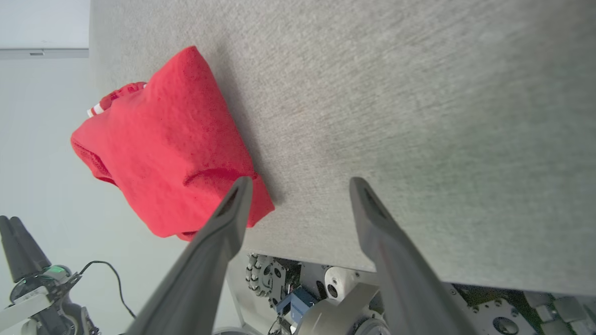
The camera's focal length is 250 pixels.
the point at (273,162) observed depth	162 mm
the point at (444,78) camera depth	87 mm
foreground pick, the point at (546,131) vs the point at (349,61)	The point at (546,131)
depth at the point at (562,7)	63 mm
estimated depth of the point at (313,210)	153 mm
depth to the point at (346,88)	112 mm
